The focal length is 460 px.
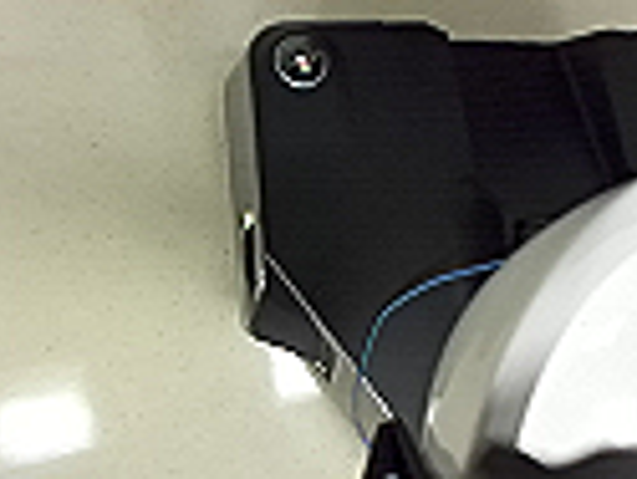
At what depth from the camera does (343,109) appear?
46.6cm

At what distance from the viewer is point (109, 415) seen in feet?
2.309

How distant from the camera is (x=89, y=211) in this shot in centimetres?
72.1

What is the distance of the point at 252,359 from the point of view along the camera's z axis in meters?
0.729

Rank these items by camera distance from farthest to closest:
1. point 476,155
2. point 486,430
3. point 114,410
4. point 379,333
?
point 114,410, point 476,155, point 379,333, point 486,430

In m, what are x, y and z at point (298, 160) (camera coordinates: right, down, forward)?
(-0.019, -0.076, 0.448)

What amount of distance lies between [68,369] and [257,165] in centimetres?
47.9

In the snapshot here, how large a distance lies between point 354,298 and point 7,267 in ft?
1.861

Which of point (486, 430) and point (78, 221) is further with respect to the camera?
point (78, 221)

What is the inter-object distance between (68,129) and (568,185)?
0.711 meters

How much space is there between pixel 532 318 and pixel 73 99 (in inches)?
30.02

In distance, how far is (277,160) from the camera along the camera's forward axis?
446mm

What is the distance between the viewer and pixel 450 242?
1.435 feet

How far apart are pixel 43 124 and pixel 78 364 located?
36.6cm

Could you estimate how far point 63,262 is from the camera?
713mm

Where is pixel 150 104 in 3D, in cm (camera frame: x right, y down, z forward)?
(-26.4, -21.4, 74.8)

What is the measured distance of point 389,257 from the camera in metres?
0.430

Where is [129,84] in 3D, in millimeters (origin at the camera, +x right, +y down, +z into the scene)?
(-296, -246, 749)

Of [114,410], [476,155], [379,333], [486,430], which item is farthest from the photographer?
[114,410]

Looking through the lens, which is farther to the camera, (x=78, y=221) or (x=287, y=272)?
(x=78, y=221)

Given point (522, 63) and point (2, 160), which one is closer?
point (522, 63)

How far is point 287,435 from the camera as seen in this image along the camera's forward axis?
72.7 centimetres

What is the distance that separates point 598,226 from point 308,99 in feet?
1.094
